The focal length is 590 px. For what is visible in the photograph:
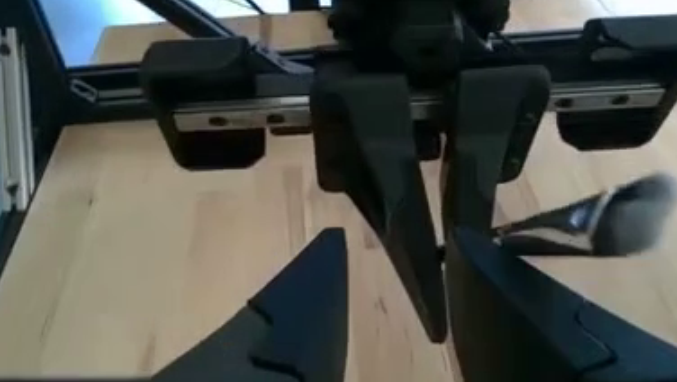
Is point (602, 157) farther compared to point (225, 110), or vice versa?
point (602, 157)

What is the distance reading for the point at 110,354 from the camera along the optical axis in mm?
393

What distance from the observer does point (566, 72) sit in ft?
0.643

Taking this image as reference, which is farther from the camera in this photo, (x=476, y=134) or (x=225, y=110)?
(x=225, y=110)

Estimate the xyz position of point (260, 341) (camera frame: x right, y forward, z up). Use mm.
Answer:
(-8, 65, -16)

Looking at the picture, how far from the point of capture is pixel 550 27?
24.92 inches

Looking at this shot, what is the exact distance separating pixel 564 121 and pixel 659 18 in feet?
0.170

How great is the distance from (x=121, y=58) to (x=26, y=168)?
0.597 ft

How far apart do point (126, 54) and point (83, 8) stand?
2072 mm

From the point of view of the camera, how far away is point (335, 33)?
198mm

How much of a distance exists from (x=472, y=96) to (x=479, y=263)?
0.330ft

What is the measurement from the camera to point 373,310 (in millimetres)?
406

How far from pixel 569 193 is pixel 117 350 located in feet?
1.172

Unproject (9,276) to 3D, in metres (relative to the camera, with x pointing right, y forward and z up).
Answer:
(-0.244, 0.441, -0.063)

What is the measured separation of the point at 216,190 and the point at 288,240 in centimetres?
8.5

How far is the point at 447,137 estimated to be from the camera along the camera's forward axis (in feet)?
0.618

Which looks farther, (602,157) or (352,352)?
(602,157)

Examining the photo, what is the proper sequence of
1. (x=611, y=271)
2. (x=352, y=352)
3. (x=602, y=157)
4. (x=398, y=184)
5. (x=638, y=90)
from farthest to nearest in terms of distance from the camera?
1. (x=602, y=157)
2. (x=611, y=271)
3. (x=352, y=352)
4. (x=638, y=90)
5. (x=398, y=184)

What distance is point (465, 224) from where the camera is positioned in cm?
16.8

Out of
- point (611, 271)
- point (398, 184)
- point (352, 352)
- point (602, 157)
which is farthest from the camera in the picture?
point (602, 157)

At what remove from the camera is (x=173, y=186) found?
500mm

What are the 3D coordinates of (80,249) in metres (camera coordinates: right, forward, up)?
(-0.198, 0.455, -0.044)

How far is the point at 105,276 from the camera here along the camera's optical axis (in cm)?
43.6
